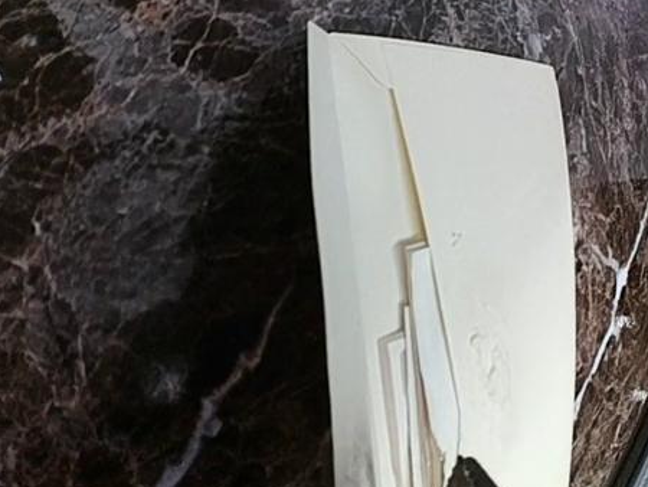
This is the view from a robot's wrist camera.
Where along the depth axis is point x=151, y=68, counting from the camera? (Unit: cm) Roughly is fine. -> 9 cm.
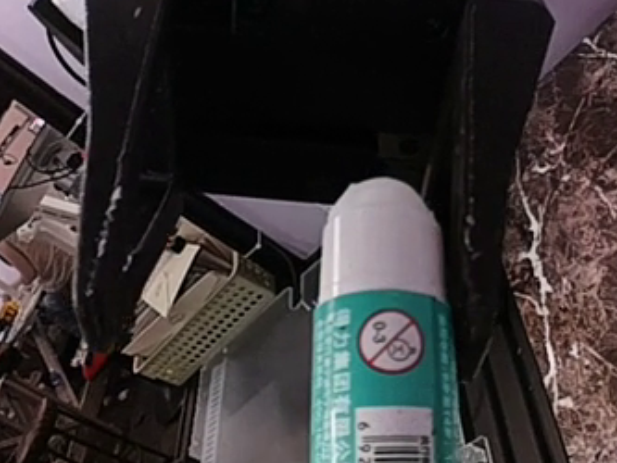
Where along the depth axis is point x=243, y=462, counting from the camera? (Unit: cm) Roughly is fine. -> 72 cm.
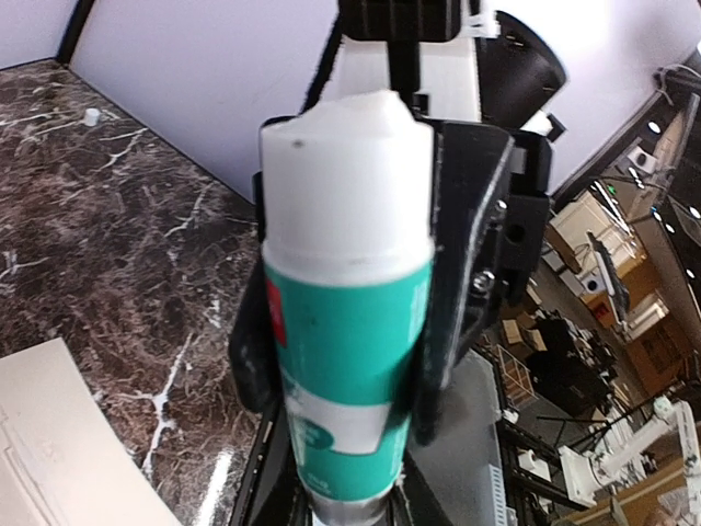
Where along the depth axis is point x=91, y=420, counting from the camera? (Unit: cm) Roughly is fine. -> 27 cm.
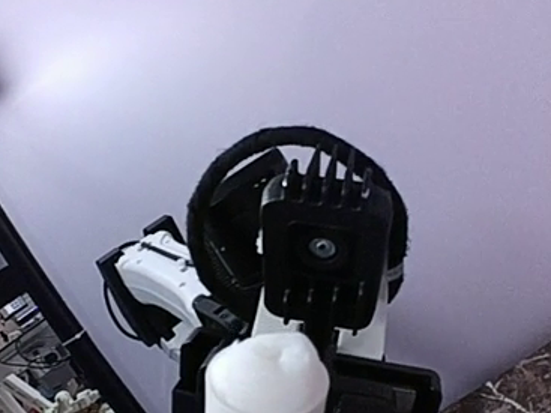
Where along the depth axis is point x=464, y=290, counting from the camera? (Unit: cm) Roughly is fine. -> 68 cm.
